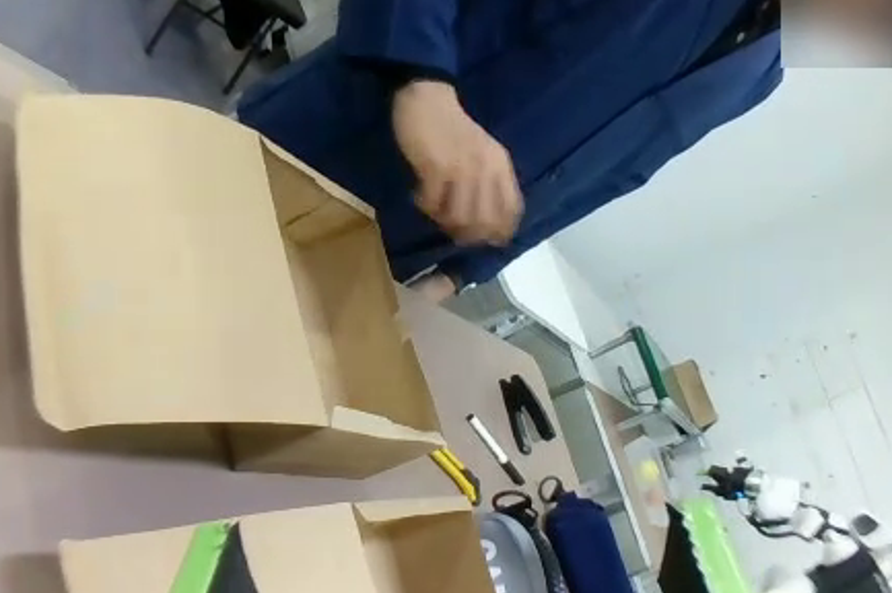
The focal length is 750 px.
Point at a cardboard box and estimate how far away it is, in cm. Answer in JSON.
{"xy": [211, 287], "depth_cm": 44.4}
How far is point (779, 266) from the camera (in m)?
3.466
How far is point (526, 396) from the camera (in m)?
1.136
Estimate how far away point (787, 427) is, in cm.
323.6
